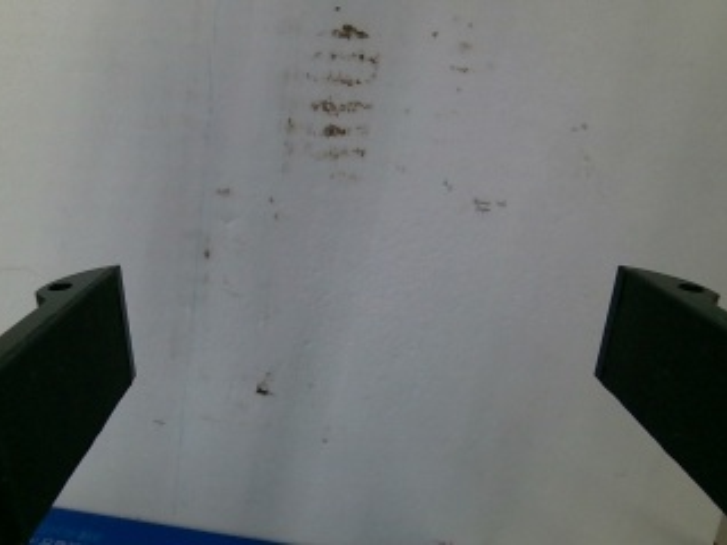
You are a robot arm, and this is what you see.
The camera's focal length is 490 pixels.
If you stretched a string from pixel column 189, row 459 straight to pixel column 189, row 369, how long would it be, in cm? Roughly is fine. 5 centimeters.
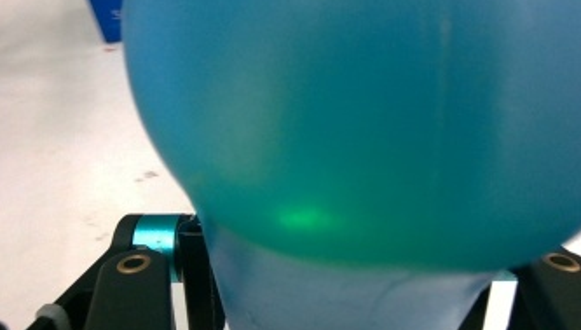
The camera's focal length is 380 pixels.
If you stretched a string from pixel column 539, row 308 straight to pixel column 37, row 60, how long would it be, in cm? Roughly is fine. 47 centimeters.
